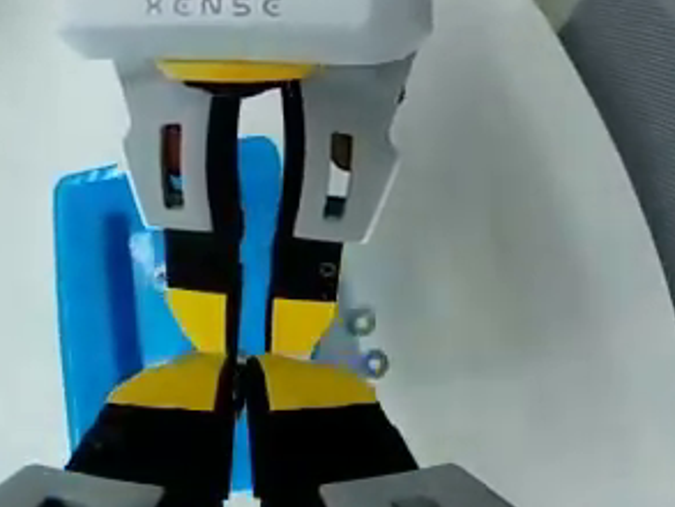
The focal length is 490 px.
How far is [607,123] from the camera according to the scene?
1.237 feet

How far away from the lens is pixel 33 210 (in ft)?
0.902

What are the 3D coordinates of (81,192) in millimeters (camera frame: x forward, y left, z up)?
(233, 135, 28)

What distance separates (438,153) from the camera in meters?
0.295

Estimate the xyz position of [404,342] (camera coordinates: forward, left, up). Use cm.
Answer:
(26.9, -3.8, -5.0)

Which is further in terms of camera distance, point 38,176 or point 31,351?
point 38,176

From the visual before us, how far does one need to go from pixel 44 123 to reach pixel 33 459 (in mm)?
233

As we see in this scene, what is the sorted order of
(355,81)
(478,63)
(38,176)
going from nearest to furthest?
1. (355,81)
2. (38,176)
3. (478,63)

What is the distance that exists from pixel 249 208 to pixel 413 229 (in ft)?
0.314

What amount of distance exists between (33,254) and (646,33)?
47.7 centimetres

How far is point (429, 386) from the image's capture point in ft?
0.865

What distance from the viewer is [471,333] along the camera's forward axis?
0.271 meters

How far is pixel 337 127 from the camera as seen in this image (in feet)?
0.439

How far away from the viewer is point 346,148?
139mm

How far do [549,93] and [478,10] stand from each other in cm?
8.3

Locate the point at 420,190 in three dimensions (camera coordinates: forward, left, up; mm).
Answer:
(289, -50, 36)

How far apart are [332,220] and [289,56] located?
86 mm

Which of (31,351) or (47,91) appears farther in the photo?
(47,91)

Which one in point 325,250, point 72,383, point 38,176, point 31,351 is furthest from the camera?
point 38,176

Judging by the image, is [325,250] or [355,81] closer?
[355,81]

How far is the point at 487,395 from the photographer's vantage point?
0.263m

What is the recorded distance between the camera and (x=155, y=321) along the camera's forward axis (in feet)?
0.861

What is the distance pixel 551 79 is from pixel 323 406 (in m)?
0.307
